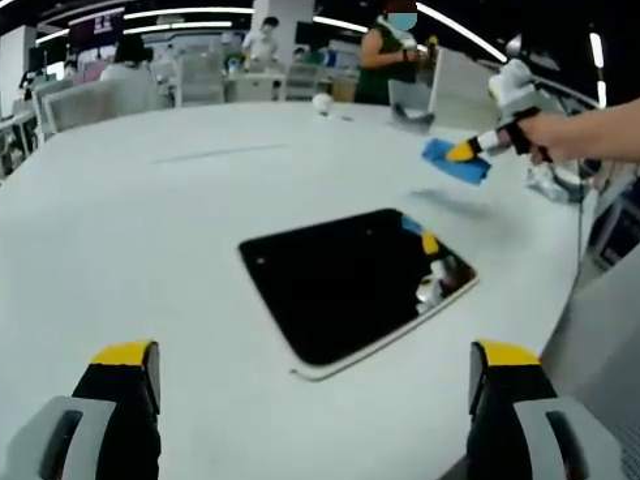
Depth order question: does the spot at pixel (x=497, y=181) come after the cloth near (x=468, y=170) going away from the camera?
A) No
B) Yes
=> B)
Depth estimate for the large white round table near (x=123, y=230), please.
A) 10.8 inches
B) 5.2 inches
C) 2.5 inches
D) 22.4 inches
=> A)
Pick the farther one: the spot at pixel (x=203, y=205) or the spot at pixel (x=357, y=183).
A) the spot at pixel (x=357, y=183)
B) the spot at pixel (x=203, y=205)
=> A)
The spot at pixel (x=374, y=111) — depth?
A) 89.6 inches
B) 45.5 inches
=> B)
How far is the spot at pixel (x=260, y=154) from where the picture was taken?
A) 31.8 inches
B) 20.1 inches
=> B)
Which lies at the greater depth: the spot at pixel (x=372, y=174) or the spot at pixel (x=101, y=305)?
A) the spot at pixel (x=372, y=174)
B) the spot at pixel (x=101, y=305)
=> A)
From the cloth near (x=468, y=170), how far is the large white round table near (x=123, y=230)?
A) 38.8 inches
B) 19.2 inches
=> B)
